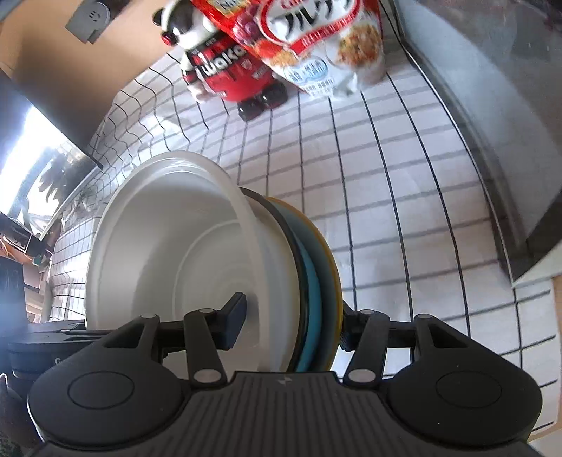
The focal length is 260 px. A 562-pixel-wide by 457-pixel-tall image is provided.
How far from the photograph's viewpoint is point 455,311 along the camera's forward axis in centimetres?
16.9

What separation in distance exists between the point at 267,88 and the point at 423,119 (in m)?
0.24

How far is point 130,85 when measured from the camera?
410mm

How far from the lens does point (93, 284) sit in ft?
0.42

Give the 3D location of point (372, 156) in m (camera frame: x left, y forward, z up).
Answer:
(-0.096, 0.265, 0.087)

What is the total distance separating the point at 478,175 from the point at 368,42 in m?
0.21

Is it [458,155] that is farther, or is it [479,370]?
[458,155]

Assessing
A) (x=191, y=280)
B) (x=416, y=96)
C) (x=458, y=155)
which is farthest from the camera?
(x=416, y=96)

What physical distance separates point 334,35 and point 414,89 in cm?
12.4

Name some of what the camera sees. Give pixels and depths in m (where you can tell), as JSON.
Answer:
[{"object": "cereal bag", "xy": [316, 46], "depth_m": 0.257}, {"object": "white bowl", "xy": [158, 253], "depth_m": 0.153}, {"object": "red figurine", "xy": [225, 70], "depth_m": 0.301}, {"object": "yellow-rimmed plate", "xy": [332, 267]}]

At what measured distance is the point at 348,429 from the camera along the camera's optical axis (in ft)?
0.13

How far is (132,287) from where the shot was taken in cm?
14.4

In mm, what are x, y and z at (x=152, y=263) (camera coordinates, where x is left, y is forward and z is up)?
(83, 152, -17)

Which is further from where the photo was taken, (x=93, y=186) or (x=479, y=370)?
(x=93, y=186)

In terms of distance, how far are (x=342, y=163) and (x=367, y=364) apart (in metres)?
0.25

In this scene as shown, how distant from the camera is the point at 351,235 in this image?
0.792 feet

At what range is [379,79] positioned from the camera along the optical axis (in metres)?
0.30

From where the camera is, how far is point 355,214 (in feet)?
0.81
